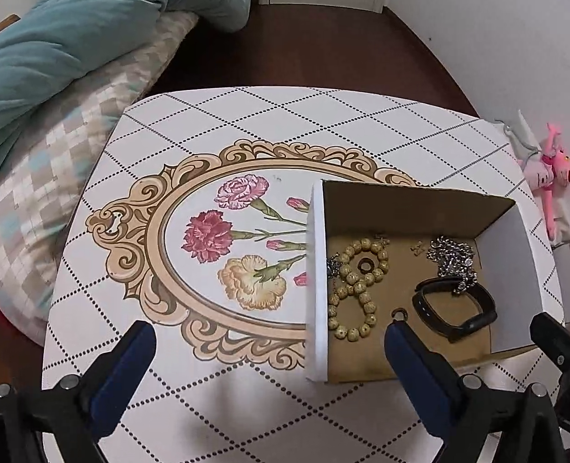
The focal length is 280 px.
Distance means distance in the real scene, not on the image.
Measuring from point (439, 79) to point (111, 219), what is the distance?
1.549 metres

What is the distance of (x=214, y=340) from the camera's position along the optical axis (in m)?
0.193

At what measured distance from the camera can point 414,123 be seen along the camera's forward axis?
30.7 centimetres

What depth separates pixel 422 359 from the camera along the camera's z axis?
0.080 meters

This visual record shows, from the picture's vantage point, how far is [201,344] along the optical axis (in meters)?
0.191

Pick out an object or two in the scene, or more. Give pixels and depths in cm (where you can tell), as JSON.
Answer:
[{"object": "wooden bead bracelet", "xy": [357, 282]}, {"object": "pink plush toy", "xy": [550, 173]}, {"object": "silver chain", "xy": [455, 262]}, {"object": "teal duvet", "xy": [39, 69]}, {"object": "table", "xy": [266, 432], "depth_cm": 16.3}, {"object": "open cardboard box", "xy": [416, 205], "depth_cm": 19.1}]

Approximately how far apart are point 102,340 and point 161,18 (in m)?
0.678

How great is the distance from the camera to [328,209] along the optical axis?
0.200 m

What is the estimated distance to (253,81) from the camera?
1.043 metres

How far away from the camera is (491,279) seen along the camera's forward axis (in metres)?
0.203

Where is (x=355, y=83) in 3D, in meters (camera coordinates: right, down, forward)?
(0.309, -0.637, 1.059)

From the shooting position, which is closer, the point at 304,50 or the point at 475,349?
the point at 475,349

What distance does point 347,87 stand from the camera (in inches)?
41.10

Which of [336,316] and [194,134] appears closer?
[336,316]

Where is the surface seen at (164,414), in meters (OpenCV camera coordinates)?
(-0.089, 0.138, 0.163)

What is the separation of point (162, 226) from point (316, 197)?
0.146m

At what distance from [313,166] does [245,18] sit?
113.3 cm

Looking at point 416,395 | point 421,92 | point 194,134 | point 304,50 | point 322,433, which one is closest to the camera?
point 416,395
